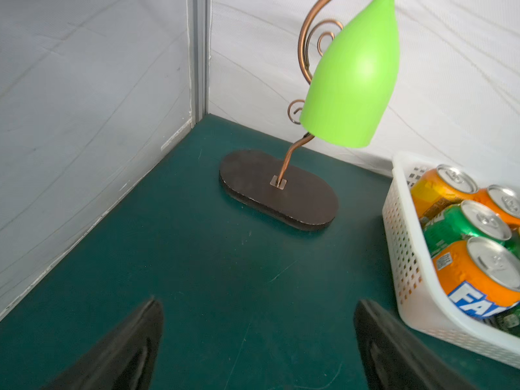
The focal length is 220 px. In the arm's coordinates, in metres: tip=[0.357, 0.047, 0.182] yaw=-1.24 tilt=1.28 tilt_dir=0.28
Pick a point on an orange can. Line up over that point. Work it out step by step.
Orange can: at (484, 278)
Where the gripper would land: (228, 377)
Error right in the image ≈ 0.229 m
Error up in the image ≈ 0.061 m
Image right, in the arm's axes = (cos(yaw), sin(yaw)) = (cos(-1.24), sin(-1.24)) = (0.325, -0.946)
Image up, in the arm's axes = (-sin(yaw), cos(yaw)) = (0.946, 0.325)
Move = error right * image right + error up * image up = 0.229 * (0.325, -0.946) + 0.061 * (0.946, 0.325) = (0.132, -0.197) m
New position = tip + move = (0.357, 0.047) + (0.132, -0.197) = (0.489, -0.150) m
Length of the move = sqrt(0.132^2 + (-0.197)^2) = 0.237 m
Lined up before the move (within 0.02 m)? 0.237 >= 0.02, so no
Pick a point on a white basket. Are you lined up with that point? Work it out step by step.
White basket: at (430, 313)
Where the gripper would land: (228, 377)
Error right in the image ≈ 0.209 m
Error up in the image ≈ 0.049 m
Image right, in the arm's axes = (cos(yaw), sin(yaw)) = (cos(-1.24), sin(-1.24)) = (0.325, -0.946)
Image up, in the arm's axes = (-sin(yaw), cos(yaw)) = (0.946, 0.325)
Move = error right * image right + error up * image up = 0.209 * (0.325, -0.946) + 0.049 * (0.946, 0.325) = (0.114, -0.182) m
New position = tip + move = (0.357, 0.047) + (0.114, -0.182) = (0.471, -0.135) m
Length of the move = sqrt(0.114^2 + (-0.182)^2) = 0.215 m
Lined up (within 0.02 m)? 0.215 >= 0.02, so no
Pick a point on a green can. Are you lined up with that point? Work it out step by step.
Green can: at (467, 220)
Where the gripper would land: (228, 377)
Error right in the image ≈ 0.257 m
Error up in the image ≈ 0.126 m
Image right, in the arm's axes = (cos(yaw), sin(yaw)) = (cos(-1.24), sin(-1.24)) = (0.325, -0.946)
Image up, in the arm's axes = (-sin(yaw), cos(yaw)) = (0.946, 0.325)
Move = error right * image right + error up * image up = 0.257 * (0.325, -0.946) + 0.126 * (0.946, 0.325) = (0.203, -0.202) m
New position = tip + move = (0.357, 0.047) + (0.203, -0.202) = (0.560, -0.155) m
Length of the move = sqrt(0.203^2 + (-0.202)^2) = 0.286 m
Lined up (within 0.02 m)? 0.286 >= 0.02, so no
